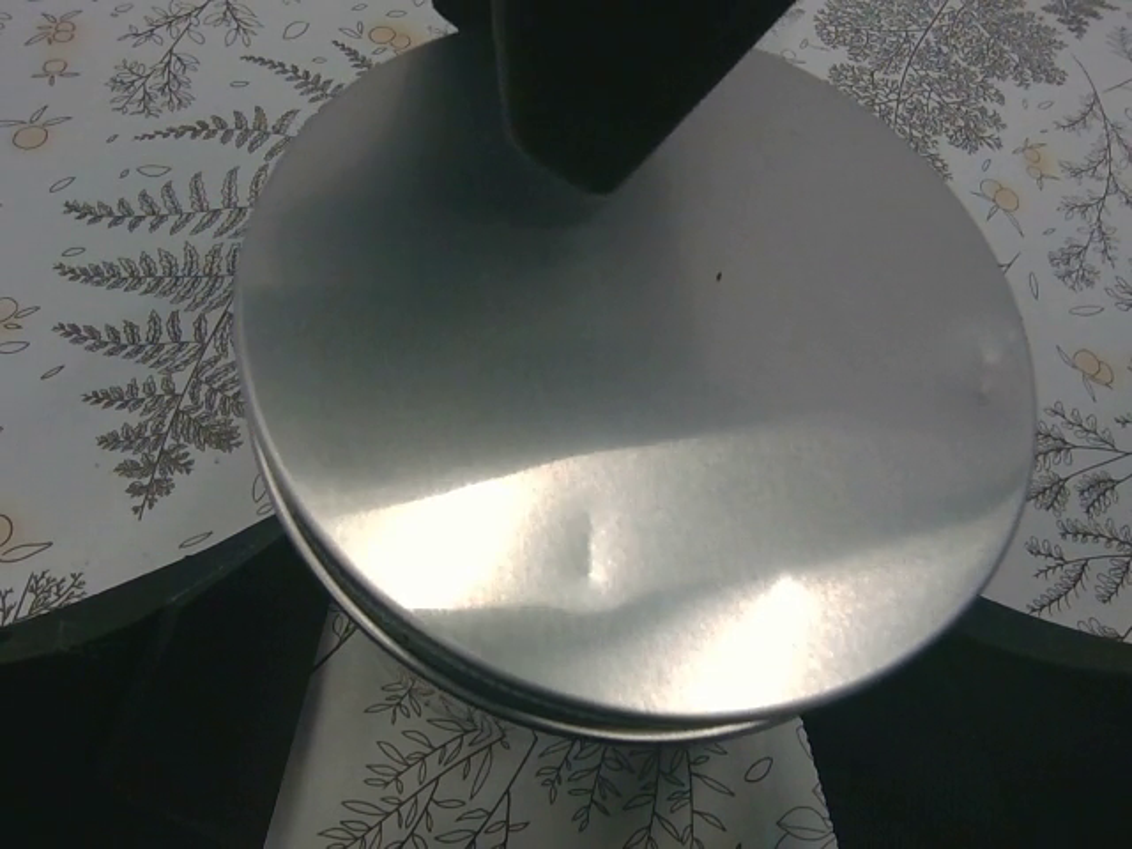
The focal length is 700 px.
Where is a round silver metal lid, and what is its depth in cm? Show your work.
Location: (669, 450)
Edges: (243, 362), (1033, 405)
Size in pixels = √((1033 − 243)² + (405 − 362)²) = 791 px
True size ≈ 7.7 cm
Distance from the camera = focal length × true size / size in pixels = 700 × 7.7 / 791 = 6.8 cm
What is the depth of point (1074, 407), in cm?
20.6
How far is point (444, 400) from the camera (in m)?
0.062
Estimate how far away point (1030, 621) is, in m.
0.084
